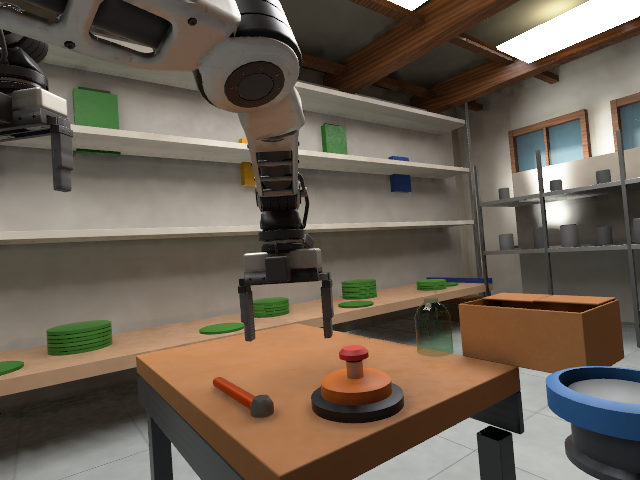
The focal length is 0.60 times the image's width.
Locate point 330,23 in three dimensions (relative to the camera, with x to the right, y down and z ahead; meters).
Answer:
(0.103, -2.114, 3.820)

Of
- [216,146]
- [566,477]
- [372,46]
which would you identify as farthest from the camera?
[372,46]

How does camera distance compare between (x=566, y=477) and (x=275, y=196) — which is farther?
(x=566, y=477)

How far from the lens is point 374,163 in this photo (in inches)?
167.90

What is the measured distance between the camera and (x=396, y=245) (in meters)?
5.006

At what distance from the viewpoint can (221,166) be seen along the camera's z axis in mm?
3692

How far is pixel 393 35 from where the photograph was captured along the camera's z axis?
3.896 meters

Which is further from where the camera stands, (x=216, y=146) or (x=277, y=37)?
(x=216, y=146)

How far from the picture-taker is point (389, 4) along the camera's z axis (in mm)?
3316

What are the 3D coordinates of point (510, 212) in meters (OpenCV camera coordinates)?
(2.825, -0.408, 5.802)

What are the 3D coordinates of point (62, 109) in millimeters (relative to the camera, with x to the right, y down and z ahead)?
(-352, -178, 534)

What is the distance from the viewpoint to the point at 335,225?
3.834 meters

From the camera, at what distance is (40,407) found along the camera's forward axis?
2932 millimetres

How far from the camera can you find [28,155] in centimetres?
283.3

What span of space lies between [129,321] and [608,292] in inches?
184.22

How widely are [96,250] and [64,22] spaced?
10.648 feet

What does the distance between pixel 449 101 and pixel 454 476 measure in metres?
4.726

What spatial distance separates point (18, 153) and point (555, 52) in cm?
506.0

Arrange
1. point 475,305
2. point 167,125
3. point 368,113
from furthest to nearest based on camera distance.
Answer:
point 368,113 > point 167,125 > point 475,305

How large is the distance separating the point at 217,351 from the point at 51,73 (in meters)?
3.182

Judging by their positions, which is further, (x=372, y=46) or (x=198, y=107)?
(x=372, y=46)

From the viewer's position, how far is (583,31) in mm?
3788

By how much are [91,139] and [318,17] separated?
232.5 centimetres
